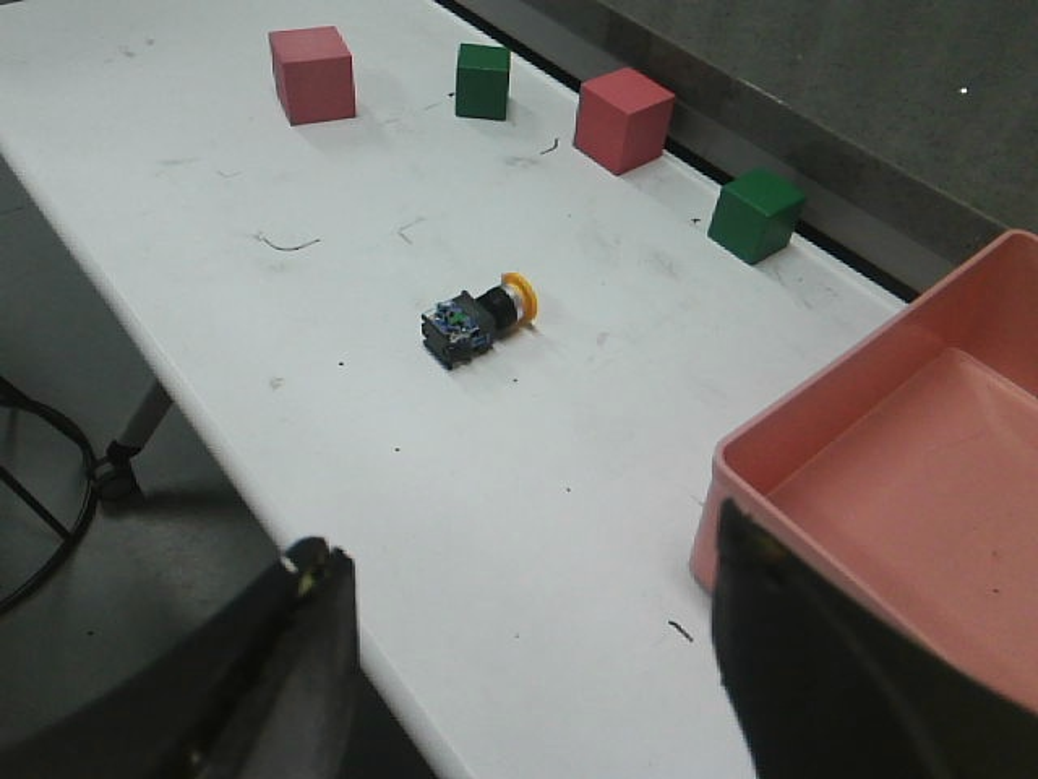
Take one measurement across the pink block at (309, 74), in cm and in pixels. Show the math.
Actual size ≈ 6.5 cm
Edge pixels: (276, 79), (351, 69)
Size in pixels = √((351 − 276)² + (79 − 69)²) = 76 px
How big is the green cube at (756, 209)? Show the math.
Actual size ≈ 6.8 cm
Edge pixels: (738, 255), (772, 174)
Size in pixels = √((772 − 738)² + (255 − 174)²) = 88 px
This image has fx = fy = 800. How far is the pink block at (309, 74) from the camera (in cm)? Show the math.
Distance = focal length × actual size ÷ size in pixels = 800 × 6.5 ÷ 76 = 68.4 cm
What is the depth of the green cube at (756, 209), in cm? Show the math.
Distance = focal length × actual size ÷ size in pixels = 800 × 6.8 ÷ 88 = 61.8 cm
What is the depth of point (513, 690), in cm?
39.7
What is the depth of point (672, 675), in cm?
40.9
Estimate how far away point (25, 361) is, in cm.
144.7
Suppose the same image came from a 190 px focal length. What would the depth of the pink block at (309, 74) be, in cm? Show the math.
Distance = focal length × actual size ÷ size in pixels = 190 × 6.5 ÷ 76 = 16.2 cm
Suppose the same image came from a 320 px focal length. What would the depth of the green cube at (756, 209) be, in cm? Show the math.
Distance = focal length × actual size ÷ size in pixels = 320 × 6.8 ÷ 88 = 24.7 cm
